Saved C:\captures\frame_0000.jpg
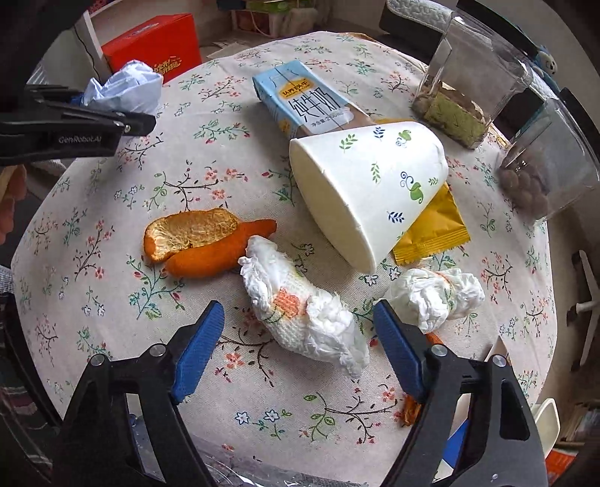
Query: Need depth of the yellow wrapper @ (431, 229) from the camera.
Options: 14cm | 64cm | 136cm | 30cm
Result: 14cm
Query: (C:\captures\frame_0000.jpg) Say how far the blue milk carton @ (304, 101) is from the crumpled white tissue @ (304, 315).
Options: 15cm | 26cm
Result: 15cm
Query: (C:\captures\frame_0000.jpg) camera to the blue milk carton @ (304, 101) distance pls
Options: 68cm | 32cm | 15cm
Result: 15cm
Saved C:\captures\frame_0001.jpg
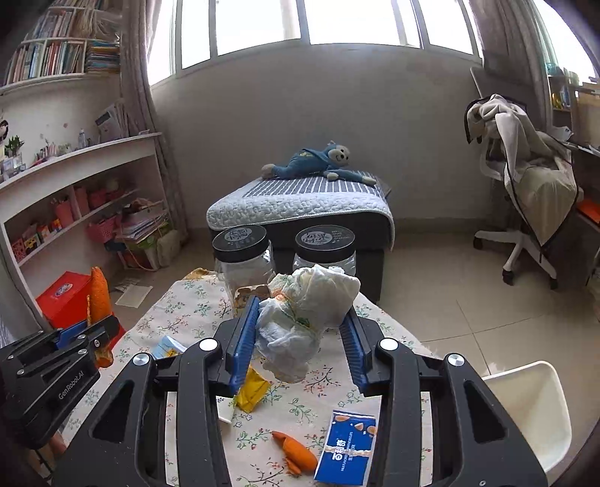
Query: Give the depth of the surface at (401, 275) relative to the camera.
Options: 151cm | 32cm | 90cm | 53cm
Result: 90cm
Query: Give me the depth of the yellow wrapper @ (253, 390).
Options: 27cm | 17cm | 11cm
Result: 27cm
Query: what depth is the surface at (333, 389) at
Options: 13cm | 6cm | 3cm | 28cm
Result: 28cm
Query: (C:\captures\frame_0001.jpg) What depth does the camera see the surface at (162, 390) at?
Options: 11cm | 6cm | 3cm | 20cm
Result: 6cm
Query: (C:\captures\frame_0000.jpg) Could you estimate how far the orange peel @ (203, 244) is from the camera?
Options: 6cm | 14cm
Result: 14cm
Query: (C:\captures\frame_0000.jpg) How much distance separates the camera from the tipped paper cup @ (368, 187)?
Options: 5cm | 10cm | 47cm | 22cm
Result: 10cm
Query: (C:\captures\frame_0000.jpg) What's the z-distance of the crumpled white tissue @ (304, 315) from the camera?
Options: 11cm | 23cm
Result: 11cm
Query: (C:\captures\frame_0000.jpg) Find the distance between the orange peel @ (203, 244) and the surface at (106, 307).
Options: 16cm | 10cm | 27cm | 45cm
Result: 10cm
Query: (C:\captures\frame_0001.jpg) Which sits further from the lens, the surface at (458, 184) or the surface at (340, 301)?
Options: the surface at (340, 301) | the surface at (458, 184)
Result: the surface at (458, 184)
